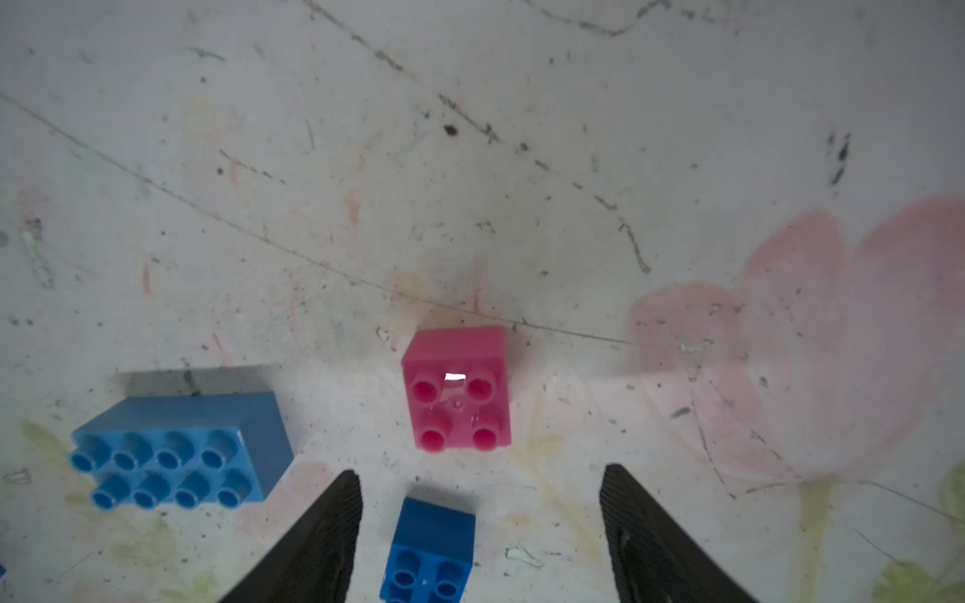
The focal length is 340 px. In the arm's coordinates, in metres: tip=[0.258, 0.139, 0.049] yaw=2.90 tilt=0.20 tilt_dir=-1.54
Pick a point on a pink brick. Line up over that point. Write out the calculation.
Pink brick: pixel (457, 411)
Going straight down, the gripper lands at: (482, 458)
Offset right in the picture ≈ -0.007 m
Offset up in the picture ≈ 0.014 m
Picture right, in the arm's axes = (cos(yaw), sin(yaw)) = (cos(2.90), sin(2.90)) = (-0.971, 0.239)
Picture up, in the arm's axes = (-sin(yaw), cos(yaw)) = (-0.239, -0.971)
Move = offset right × picture right + offset up × picture up = -0.007 × (-0.971, 0.239) + 0.014 × (-0.239, -0.971) = (0.003, -0.015) m
Goal = tip + move = (0.258, 0.139) + (0.003, -0.015) = (0.261, 0.124) m
Distance to move = √(0.003² + (-0.015)²) = 0.015 m
Lined up to begin with (within 0.02 m)? 0.015 < 0.02, so yes
